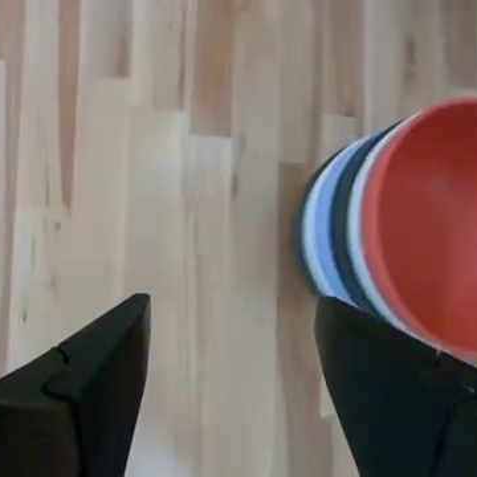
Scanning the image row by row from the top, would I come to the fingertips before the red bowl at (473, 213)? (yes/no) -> No.
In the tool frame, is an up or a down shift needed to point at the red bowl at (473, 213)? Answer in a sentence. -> For pointing at the red bowl at (473, 213), the required vertical shift in the gripper's own frame is down.
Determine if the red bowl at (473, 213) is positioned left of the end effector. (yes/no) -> No
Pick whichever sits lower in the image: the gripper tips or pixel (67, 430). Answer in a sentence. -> In the image, pixel (67, 430) appears lower than the gripper tips.
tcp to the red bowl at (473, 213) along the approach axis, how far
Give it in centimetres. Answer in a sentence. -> The axial distance from the jaws to the red bowl at (473, 213) is 20.3 centimetres.
